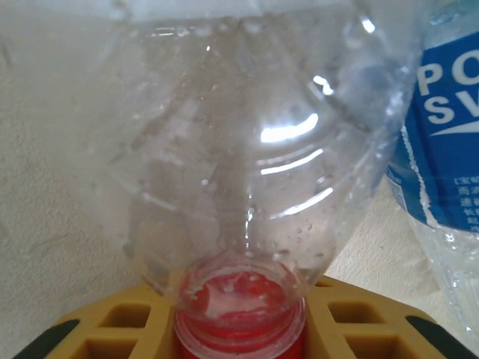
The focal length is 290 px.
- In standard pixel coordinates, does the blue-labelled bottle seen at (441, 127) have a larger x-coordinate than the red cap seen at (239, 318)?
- yes
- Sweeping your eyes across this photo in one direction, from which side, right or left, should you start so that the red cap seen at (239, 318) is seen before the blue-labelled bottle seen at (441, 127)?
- left
